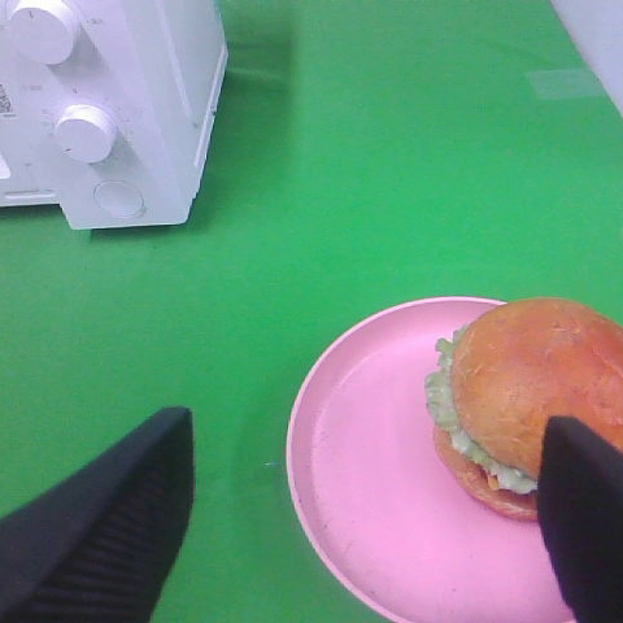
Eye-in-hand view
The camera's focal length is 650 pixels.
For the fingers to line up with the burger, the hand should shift 8.5 centimetres to the right.
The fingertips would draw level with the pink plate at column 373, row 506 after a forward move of 19.9 centimetres.
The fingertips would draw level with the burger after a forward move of 16.8 centimetres.
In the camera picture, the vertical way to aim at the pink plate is down.
